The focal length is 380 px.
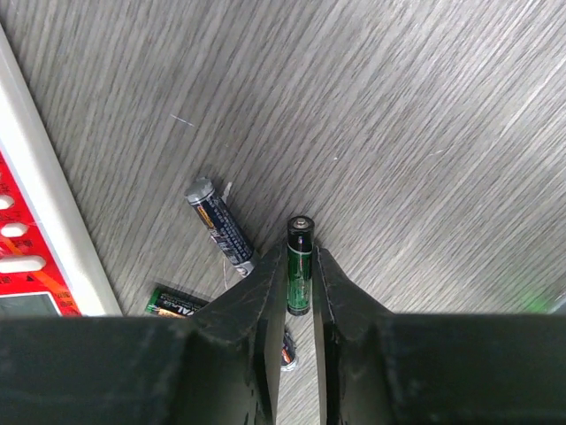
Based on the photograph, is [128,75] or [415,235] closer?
[128,75]

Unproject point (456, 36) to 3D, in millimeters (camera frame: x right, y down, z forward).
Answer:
(52, -53, 112)

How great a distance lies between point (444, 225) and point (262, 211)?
0.07m

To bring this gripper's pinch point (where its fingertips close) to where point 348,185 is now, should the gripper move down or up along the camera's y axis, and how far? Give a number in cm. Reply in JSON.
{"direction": "up", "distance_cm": 2.7}

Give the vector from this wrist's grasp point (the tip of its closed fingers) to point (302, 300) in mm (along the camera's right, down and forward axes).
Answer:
(2, 18, 2)

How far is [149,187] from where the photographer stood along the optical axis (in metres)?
0.14

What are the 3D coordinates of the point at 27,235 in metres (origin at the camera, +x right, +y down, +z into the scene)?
(-0.082, 0.008, 0.128)

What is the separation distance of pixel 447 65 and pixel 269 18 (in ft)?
0.18

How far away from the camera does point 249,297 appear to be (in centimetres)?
9.4

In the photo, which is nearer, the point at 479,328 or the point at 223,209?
the point at 479,328

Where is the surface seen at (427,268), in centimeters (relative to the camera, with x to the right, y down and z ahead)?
(6.1, 2.4, 15.6)

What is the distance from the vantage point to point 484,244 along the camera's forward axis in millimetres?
150

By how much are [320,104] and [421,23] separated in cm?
3.8

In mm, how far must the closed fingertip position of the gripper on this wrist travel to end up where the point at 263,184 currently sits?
33

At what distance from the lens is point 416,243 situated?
0.493ft

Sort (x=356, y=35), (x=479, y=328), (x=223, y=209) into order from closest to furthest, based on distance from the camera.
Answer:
(x=479, y=328) < (x=356, y=35) < (x=223, y=209)

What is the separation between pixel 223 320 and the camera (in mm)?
79

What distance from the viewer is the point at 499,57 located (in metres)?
0.11

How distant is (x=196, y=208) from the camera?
5.18 inches

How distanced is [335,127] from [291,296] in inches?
2.65

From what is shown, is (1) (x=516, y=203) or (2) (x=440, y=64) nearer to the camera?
(2) (x=440, y=64)

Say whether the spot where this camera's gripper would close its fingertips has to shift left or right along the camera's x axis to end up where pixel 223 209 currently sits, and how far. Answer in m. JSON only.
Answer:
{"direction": "left", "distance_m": 0.027}

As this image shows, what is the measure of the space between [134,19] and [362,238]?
0.344 feet

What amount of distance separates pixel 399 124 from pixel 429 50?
0.02 meters

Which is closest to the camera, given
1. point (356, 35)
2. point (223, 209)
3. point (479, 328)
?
point (479, 328)

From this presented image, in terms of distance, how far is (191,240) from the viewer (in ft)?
0.49

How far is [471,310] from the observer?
0.554 ft
